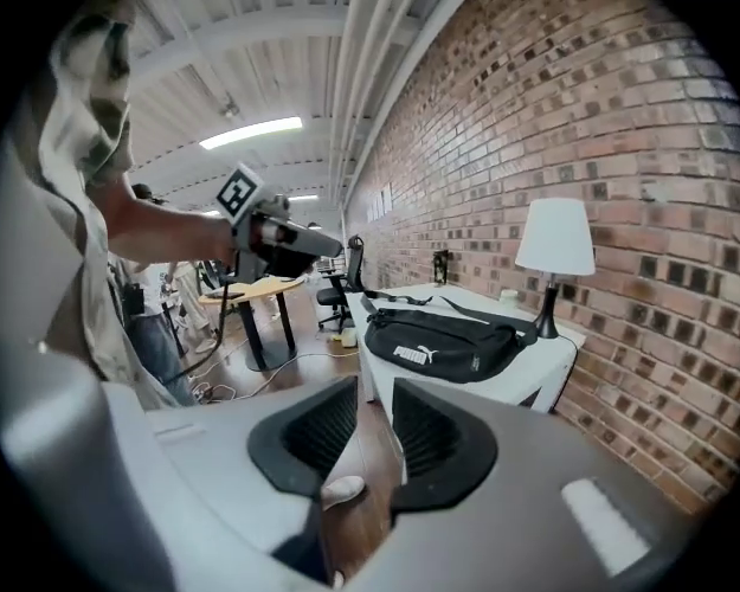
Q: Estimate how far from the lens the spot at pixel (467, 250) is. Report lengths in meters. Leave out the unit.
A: 0.8
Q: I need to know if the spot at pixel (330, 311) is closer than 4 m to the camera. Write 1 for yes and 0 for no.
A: 1
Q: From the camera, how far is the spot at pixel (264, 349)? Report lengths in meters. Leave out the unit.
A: 1.8
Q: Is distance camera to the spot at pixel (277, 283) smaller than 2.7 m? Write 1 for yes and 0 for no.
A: 1
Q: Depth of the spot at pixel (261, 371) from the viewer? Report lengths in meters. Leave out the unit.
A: 1.5
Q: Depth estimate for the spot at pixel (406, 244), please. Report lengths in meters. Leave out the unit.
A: 1.5
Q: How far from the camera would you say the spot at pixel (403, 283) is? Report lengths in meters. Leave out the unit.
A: 1.8
